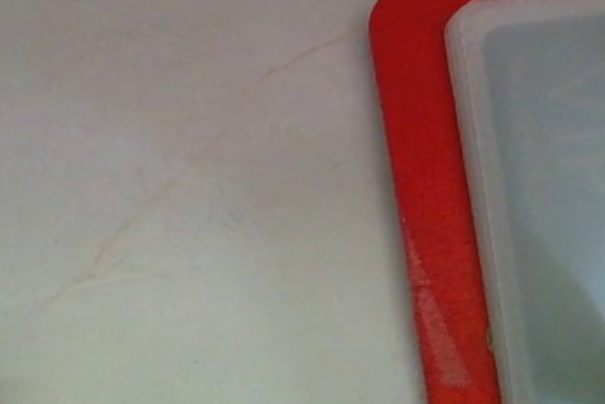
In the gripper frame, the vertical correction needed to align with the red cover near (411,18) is 4.0 centimetres up.
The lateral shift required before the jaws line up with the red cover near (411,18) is 1.7 centimetres to the right.
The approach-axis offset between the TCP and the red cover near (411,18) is 3.5 centimetres.
